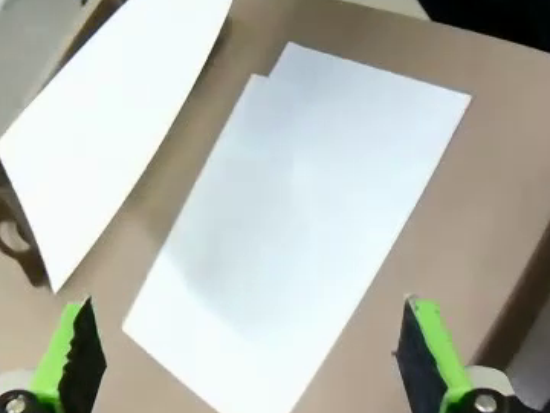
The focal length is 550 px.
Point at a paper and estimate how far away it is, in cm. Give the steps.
Location: (327, 152)
Opposite edges: (195, 394), (372, 69)
Apparent span = sqrt((372 - 195)**2 + (394 - 69)**2) = 370 px
Actual span ~ 32.7 cm
Depth = focal length * actual span / apparent span = 550 * 32.7 / 370 = 48.6 cm
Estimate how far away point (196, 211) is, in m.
0.536
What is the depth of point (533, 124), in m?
0.373
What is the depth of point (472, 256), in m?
0.362
